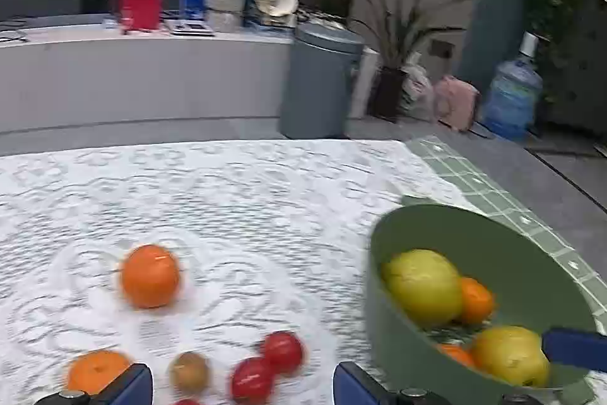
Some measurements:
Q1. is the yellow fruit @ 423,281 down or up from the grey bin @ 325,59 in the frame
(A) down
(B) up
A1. A

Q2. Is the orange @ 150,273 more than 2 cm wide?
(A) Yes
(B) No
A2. A

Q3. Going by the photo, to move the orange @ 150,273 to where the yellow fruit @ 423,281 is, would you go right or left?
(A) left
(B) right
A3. B

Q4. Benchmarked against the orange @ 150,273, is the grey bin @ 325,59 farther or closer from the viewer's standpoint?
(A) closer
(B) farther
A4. B

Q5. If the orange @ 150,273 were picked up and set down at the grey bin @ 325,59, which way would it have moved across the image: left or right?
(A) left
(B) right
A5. B

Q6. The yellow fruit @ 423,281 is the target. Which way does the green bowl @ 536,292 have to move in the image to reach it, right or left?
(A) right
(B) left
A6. B

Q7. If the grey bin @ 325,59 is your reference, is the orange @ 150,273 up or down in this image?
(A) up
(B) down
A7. B

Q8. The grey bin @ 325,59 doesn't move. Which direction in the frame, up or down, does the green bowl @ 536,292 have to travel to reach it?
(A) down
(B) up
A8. B

